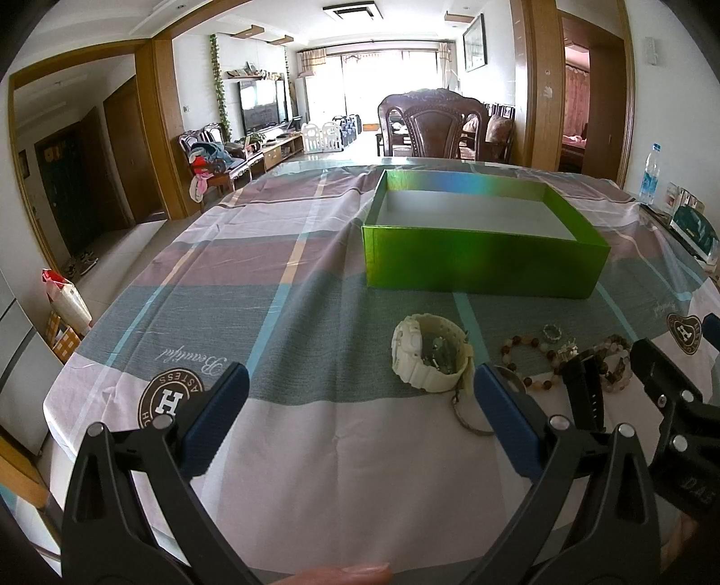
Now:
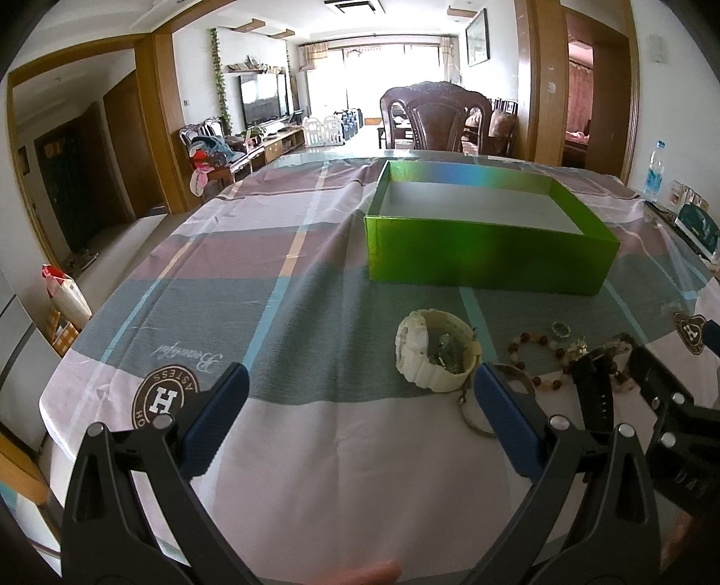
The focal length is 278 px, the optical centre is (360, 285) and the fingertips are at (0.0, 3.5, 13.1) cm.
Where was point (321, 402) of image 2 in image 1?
[321, 402]
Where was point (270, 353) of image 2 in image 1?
[272, 357]
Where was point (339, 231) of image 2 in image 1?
[338, 239]
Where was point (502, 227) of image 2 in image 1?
[496, 235]
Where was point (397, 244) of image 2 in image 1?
[394, 251]
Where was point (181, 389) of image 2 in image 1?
[186, 391]
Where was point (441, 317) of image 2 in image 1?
[434, 321]
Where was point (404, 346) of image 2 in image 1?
[399, 349]
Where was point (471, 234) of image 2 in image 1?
[467, 242]
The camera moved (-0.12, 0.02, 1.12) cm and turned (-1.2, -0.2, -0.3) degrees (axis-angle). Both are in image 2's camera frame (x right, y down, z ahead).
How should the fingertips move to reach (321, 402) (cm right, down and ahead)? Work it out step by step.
In image 1: (321, 402)
Lens distortion: small
Without the rotation = (321, 402) rotated by (1.2, 0.2, 0.3) degrees = (322, 395)
Parallax in y = 395 − 402 = -7 px, too small to triangulate
Depth ≈ 18.5 cm
Right of the camera ≈ -2.8 cm
Down from the camera ≈ 8.4 cm
From the fingertips = (right, down, depth) − fingertips = (-2.8, 8.4, 18.5) − (0.0, 3.5, 13.1) = (-2.8, 4.9, 5.4) cm
Is that point where the fingertips would close? no
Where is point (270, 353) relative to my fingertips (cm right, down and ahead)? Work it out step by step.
In image 1: (272, 357)
Lens distortion: small
Without the rotation = (272, 357) rotated by (1.2, 0.2, 0.3) degrees = (273, 350)
Parallax in x = 273 − 270 = 3 px, too small to triangulate
Depth ≈ 20.8 cm
Right of the camera ≈ -7.2 cm
Down from the camera ≈ 5.4 cm
From the fingertips = (right, down, depth) − fingertips = (-7.2, 5.4, 20.8) − (0.0, 3.5, 13.1) = (-7.2, 1.9, 7.7) cm
Is that point where the fingertips would close? no
